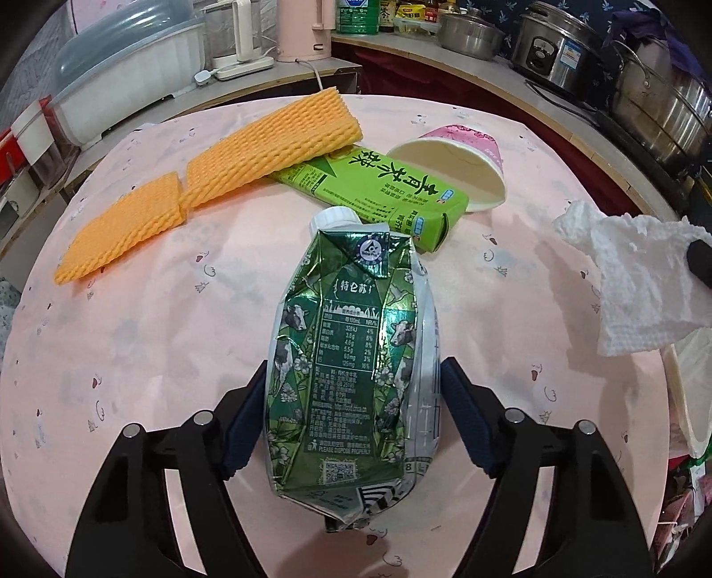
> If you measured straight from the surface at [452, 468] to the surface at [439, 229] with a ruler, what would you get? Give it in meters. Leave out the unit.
0.121
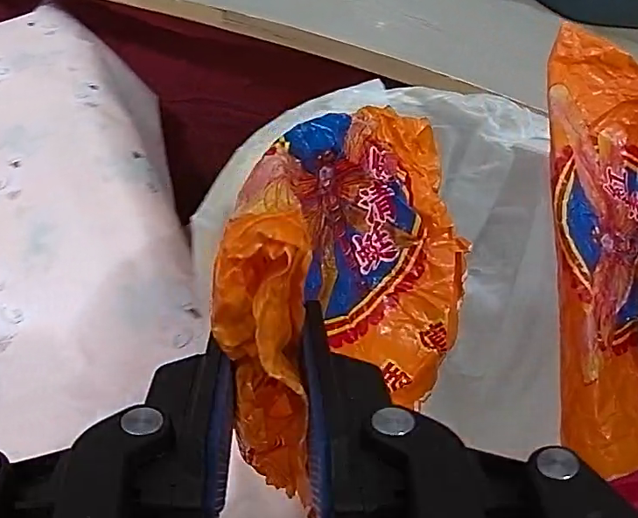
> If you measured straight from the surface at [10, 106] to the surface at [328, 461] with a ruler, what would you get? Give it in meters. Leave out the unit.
0.339
